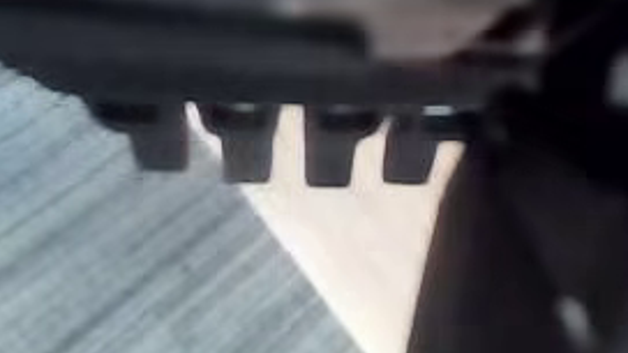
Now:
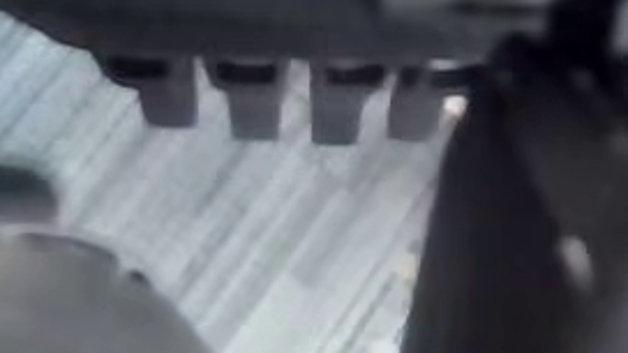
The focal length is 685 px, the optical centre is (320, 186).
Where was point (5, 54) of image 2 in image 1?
out of view
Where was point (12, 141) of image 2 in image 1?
out of view
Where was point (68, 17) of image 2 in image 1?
on the gripper
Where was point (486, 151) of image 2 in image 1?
on the gripper
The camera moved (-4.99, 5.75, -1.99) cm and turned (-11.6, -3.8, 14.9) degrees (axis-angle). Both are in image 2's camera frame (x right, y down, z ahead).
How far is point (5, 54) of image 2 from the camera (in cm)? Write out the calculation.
Same point in image 1: out of view, so can't triangulate
Estimated depth ≈ 54.2 cm
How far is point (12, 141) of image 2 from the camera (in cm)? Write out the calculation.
Same point in image 1: out of view, so can't triangulate
Estimated depth ≈ 54.3 cm
